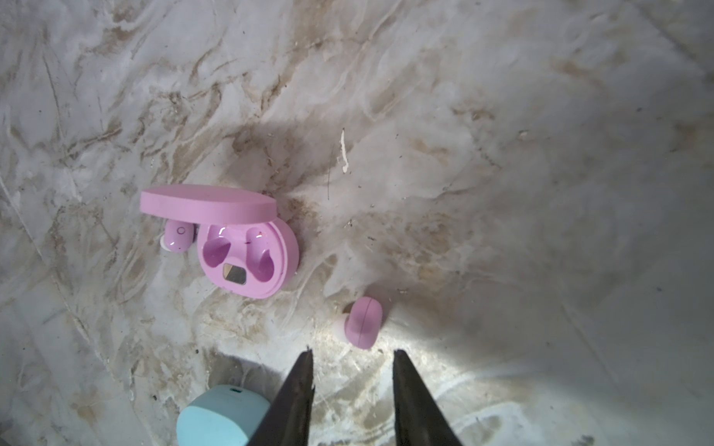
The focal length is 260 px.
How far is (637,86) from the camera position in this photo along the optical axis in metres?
0.086

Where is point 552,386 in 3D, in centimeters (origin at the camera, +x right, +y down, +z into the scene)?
(7.5, 5.9, 10.3)

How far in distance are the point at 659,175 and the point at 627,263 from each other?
0.029m

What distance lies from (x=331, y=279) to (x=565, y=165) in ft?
0.351

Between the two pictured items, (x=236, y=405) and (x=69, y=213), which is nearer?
(x=236, y=405)

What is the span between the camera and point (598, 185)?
92mm

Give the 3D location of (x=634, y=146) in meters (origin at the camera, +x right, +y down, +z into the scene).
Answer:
(0.092, -0.024, 0.088)

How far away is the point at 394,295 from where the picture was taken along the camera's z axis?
0.122m

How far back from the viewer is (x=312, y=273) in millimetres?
137

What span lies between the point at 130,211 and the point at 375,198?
0.620ft

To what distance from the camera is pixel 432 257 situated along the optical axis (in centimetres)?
11.4

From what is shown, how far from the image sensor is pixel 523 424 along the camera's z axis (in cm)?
10.7

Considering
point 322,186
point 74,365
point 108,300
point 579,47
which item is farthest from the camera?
point 74,365

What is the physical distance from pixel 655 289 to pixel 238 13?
8.52 inches

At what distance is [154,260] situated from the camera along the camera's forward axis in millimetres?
183

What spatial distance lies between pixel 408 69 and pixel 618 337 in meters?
0.123

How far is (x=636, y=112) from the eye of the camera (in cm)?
8.7

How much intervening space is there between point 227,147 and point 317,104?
62 millimetres

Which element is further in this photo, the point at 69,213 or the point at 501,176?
the point at 69,213

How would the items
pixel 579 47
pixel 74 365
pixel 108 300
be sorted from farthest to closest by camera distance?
pixel 74 365
pixel 108 300
pixel 579 47

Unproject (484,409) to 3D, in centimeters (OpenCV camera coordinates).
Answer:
(5.4, 7.3, 11.2)

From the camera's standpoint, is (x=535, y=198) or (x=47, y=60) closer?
(x=535, y=198)

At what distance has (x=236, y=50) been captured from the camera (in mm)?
143
